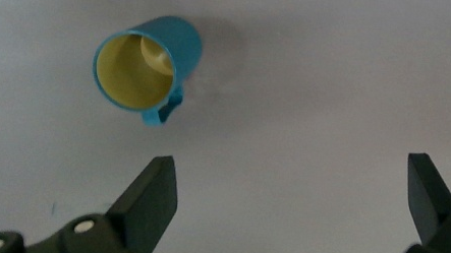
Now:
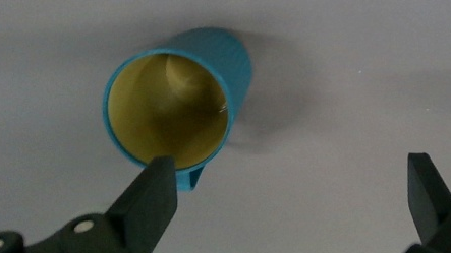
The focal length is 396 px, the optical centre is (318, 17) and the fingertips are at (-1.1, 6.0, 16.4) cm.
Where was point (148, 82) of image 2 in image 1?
[126, 55]
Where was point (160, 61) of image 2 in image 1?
[135, 40]
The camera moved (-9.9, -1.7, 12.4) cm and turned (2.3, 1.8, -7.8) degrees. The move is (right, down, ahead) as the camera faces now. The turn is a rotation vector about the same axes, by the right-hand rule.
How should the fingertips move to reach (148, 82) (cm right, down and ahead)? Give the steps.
Same point in image 1: (126, 55)
Lens distortion: small
Without the rotation = (126, 55) rotated by (-2.3, -1.8, 7.8) degrees = (105, 44)
Shift in x = 105 − 148 = -43 px
Pixels from centre = 105 − 318 = -213 px
Depth = (focal length × move right − pixels from centre × move ahead) ÷ shift = (396 × (-9.9) − (-213) × 12.4) ÷ (-43) = (-3920.4 − (-2641.2)) ÷ (-43) = -1279.2 ÷ (-43) = 29.7 cm
Right of the camera = (x − centre x) × depth ÷ focal length = (148 − 318) × 29.7 ÷ 396 = -12.8 cm
Down from the camera = (y − centre y) × depth ÷ focal length = (82 − 17) × 29.7 ÷ 396 = 4.9 cm
From the fingertips = (right, down, depth) − fingertips = (-12.8, 4.9, 29.7) − (-1.1, 6.0, 16.4) = (-11.7, -1.1, 13.3) cm
Would the fingertips close on that exact spot? no
